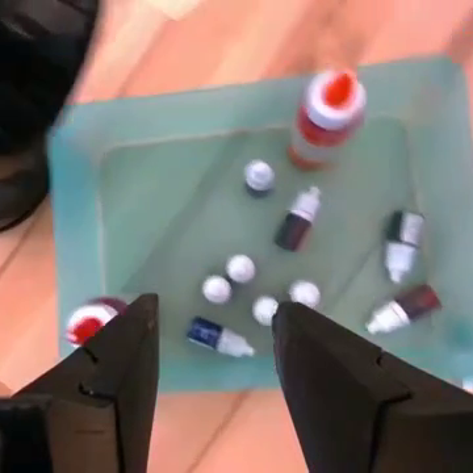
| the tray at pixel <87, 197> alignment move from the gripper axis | 8.6 cm left and 2.7 cm down |
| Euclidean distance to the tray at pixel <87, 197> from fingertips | 24.9 cm |
